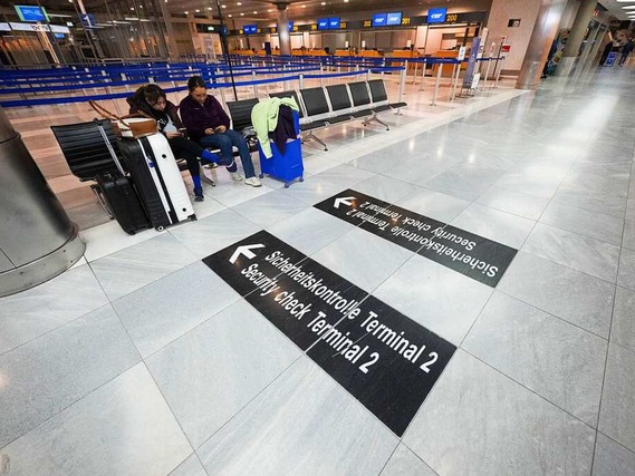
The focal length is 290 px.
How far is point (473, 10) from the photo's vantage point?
588 inches

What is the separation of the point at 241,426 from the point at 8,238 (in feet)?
7.06

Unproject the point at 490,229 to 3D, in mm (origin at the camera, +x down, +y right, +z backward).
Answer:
(-87, 1689, -2723)

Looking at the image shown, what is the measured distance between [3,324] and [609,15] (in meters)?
37.6

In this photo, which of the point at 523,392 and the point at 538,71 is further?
the point at 538,71

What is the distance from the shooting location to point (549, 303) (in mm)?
1907

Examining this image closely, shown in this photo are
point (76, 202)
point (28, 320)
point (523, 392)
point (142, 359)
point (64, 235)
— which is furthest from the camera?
point (76, 202)

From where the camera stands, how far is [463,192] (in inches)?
135

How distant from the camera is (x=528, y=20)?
11.4 meters

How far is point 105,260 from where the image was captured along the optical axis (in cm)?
255

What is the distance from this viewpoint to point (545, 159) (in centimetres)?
431

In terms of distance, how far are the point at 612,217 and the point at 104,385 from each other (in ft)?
14.6

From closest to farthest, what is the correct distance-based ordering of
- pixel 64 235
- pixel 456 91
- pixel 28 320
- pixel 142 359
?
pixel 142 359 < pixel 28 320 < pixel 64 235 < pixel 456 91

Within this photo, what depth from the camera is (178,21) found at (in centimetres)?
2543

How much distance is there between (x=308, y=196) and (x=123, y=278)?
1967mm

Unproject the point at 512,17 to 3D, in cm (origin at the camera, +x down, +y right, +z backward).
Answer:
(-923, 819, -1165)

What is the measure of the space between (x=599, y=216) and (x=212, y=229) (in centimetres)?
396

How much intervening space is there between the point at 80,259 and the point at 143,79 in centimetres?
682

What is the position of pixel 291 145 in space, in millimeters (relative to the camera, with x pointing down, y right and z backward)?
(-1131, -300, -3551)

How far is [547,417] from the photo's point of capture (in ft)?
4.37

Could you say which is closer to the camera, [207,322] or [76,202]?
[207,322]

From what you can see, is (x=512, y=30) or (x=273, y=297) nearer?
(x=273, y=297)

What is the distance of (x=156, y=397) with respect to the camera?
1.53 m
